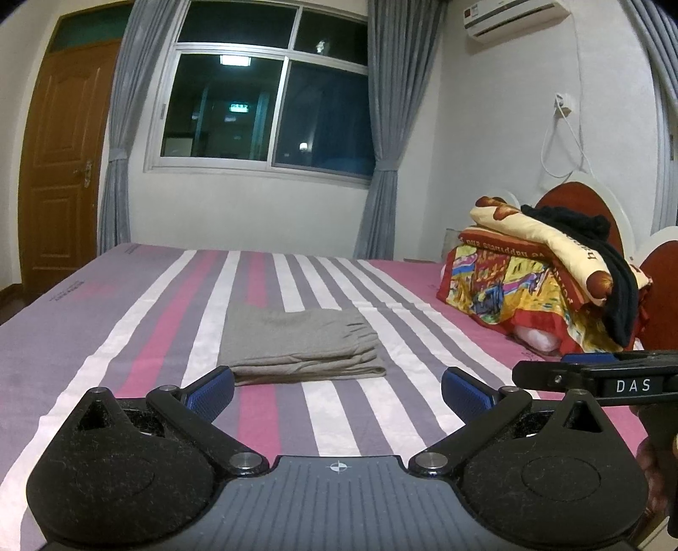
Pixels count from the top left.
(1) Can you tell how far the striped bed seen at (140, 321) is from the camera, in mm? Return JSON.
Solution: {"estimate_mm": 645}
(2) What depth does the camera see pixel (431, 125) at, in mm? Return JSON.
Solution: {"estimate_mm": 2161}
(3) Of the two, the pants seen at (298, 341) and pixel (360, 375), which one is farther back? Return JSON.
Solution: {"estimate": "pants seen at (298, 341)"}
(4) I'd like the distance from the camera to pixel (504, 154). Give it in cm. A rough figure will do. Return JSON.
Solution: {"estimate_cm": 152}
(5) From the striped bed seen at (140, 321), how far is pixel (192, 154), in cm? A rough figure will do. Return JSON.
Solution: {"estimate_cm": 160}
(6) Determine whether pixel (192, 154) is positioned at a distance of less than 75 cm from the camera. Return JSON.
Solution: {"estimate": false}
